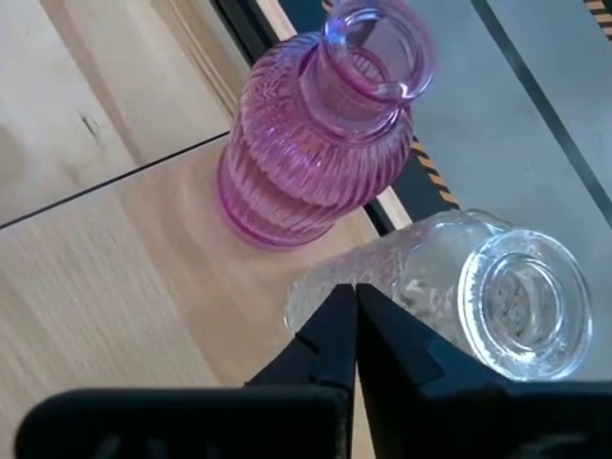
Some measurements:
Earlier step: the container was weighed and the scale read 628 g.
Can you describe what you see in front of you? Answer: A pink ribbed glass vase and a clear glass vessel are near the edge of a light wooden surface. My dark gripper is at the bottom of the view, close to the clear one. Beyond the edge there is a grey floor with a dark line and some striped tape.
Tell me how far into the scene the spot at <139, 364> sits, measured from the camera. In millimeters, please. Answer: Its depth is about 187 mm.
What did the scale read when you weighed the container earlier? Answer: The scale read 628 g.
The pink ribbed vase at <311, 140> vs the spot at <599, 202>: is the first one nearer the camera? Answer yes or no. Answer: yes
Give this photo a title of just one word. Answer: Glassware
The spot at <561, 24> is it farther from camera than the spot at <320, 255>? Answer yes or no. Answer: yes
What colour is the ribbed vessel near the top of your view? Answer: Pinkish purple
